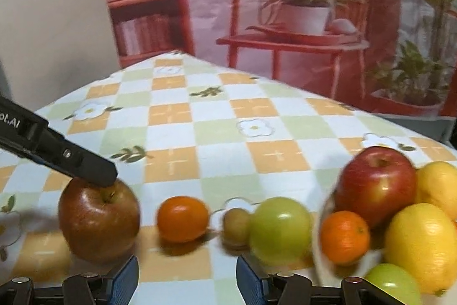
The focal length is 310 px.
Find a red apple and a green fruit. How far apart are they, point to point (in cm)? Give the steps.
Red apple: pixel (376, 184), depth: about 18.5 cm
Green fruit: pixel (281, 228), depth: about 19.1 cm
Offset across the image: about 7.5 cm
Depth offset = 19.1 - 18.5 = 0.6 cm
Total distance = sqrt(offset across the image^2 + depth offset^2) = sqrt(7.5^2 + 0.6^2) = 7.5 cm
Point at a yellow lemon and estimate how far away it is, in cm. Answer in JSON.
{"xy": [423, 243], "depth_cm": 14.8}
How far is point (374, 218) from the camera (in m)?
0.189
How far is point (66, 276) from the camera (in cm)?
22.2
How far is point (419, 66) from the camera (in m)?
0.758
